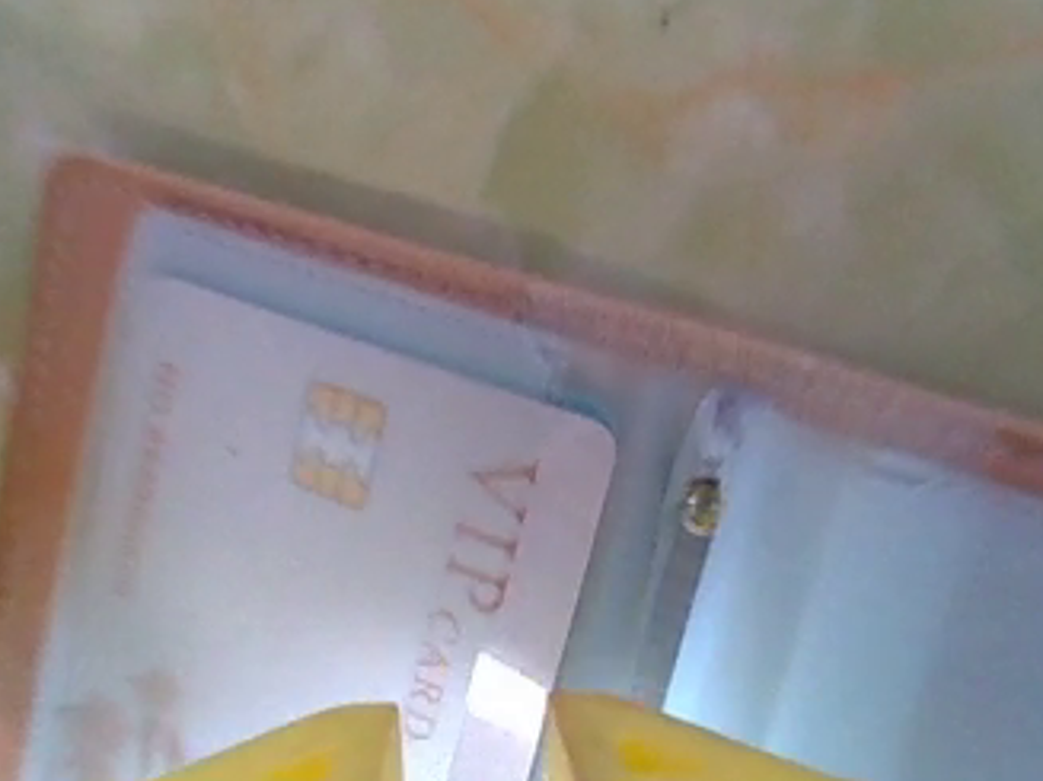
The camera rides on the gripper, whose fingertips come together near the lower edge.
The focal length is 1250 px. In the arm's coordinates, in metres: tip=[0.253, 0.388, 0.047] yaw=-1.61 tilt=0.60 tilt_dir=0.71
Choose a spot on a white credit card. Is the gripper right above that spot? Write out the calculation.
White credit card: pixel (323, 521)
Spot straight below the gripper: (589, 654)
Error right in the image ≈ -0.028 m
Error up in the image ≈ 0.011 m
Image right, in the arm's axes = (cos(yaw), sin(yaw)) = (cos(-1.61), sin(-1.61)) = (-0.039, -0.999)
Image up, in the arm's axes = (-sin(yaw), cos(yaw)) = (0.999, -0.039)
Move = error right × image right + error up × image up = -0.028 × (-0.039, -0.999) + 0.011 × (0.999, -0.039) = (0.012, 0.028) m
Target = tip + move = (0.253, 0.388) + (0.012, 0.028) = (0.265, 0.416) m
Distance to move = √(0.012² + 0.028²) = 0.030 m
Lined up (within 0.02 m)? 0.030 ≥ 0.02, so no
